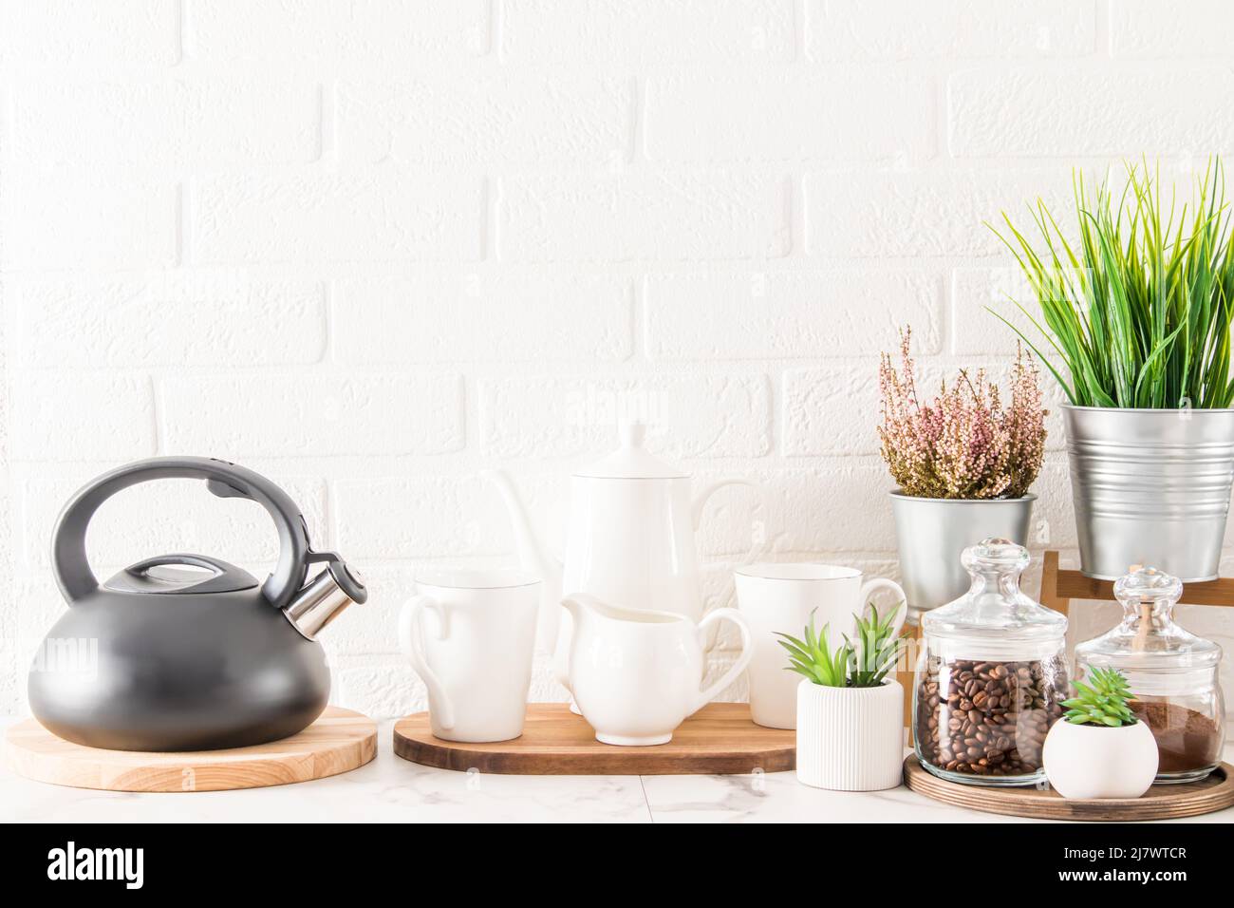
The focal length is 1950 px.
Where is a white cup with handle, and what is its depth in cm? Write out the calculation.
Position in the image: (791, 615)
Edges: (751, 717), (837, 565)
Apparent size = √((837 - 751)² + (717 - 565)²) = 175 px
Physical size ≈ 13.0 cm
Distance = focal length · physical size / apparent size = 1950 · 13.0 / 175 = 144.9 cm
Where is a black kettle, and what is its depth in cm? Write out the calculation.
Position in the image: (188, 630)
Edges: (29, 677), (358, 580)
Apparent size = √((358 - 29)² + (677 - 580)²) = 343 px
Physical size ≈ 23.8 cm
Distance = focal length · physical size / apparent size = 1950 · 23.8 / 343 = 135.3 cm
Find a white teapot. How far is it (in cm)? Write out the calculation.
Position in the image: (618, 537)
Edges: (542, 576), (741, 480)
Apparent size = √((741 - 542)² + (576 - 480)²) = 221 px
Physical size ≈ 16.8 cm
Distance = focal length · physical size / apparent size = 1950 · 16.8 / 221 = 148.2 cm
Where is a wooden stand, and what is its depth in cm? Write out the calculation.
Position in the image: (597, 759)
Edges: (394, 747), (794, 744)
Apparent size = √((794 - 394)² + (747 - 744)²) = 400 px
Physical size ≈ 28.6 cm
Distance = focal length · physical size / apparent size = 1950 · 28.6 / 400 = 139.4 cm
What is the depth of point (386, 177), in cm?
155.0
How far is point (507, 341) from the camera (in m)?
1.556
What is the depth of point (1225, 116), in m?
1.562
